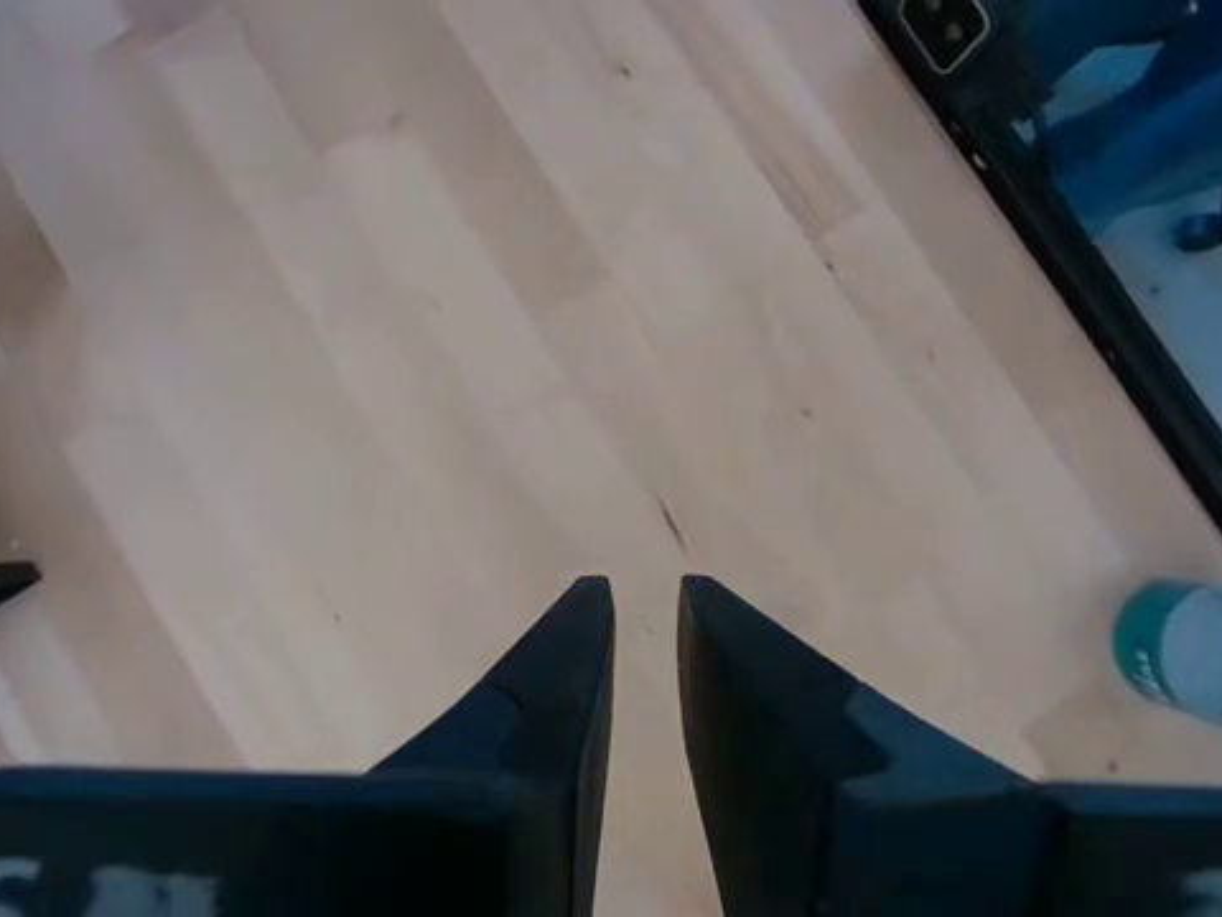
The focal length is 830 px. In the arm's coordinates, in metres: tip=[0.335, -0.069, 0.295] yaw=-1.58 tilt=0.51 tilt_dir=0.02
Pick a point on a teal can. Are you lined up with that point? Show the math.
Teal can: at (1207, 650)
Spot straight below the gripper: (597, 606)
Gap right in the image ≈ 0.283 m
Gap up in the image ≈ -0.022 m
Image right, in the arm's axes = (cos(yaw), sin(yaw)) = (cos(-1.58), sin(-1.58)) = (-0.009, -1.000)
Image up, in the arm's axes = (-sin(yaw), cos(yaw)) = (1.000, -0.009)
Move = gap right × image right + gap up × image up = 0.283 × (-0.009, -1.000) + (-0.022) × (1.000, -0.009) = (-0.025, -0.283) m
Goal = tip + move = (0.335, -0.069) + (-0.025, -0.283) = (0.310, -0.352) m
Distance to move = √((-0.025)² + (-0.283)²) = 0.284 m
Lined up (within 0.02 m)? 0.284 ≥ 0.02, so no
